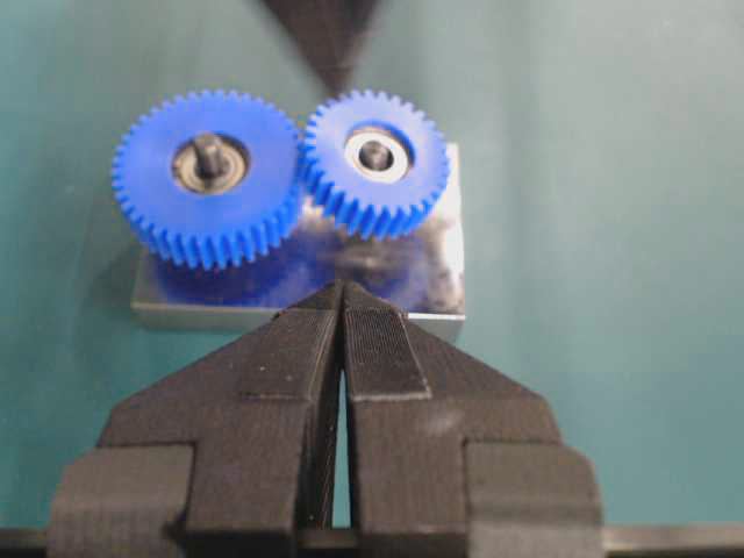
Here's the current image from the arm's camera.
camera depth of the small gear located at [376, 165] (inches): 10.6
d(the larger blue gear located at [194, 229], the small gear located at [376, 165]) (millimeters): 69
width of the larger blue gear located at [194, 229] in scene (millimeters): 67
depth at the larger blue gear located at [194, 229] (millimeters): 258
